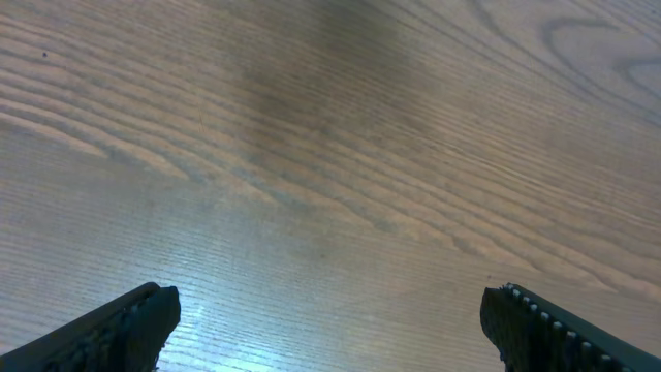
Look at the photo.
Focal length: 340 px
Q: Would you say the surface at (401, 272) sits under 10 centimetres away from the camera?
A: No.
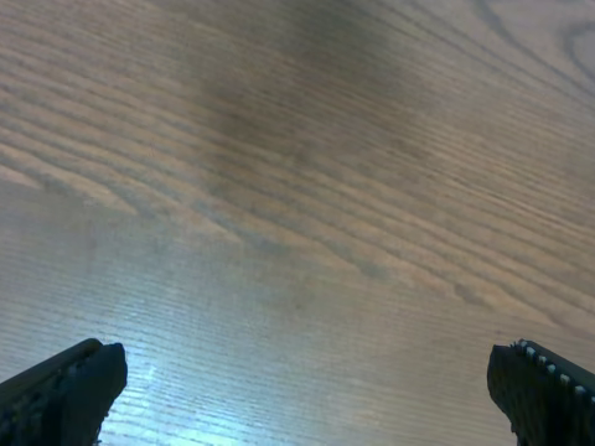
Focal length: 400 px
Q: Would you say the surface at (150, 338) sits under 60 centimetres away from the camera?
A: Yes.
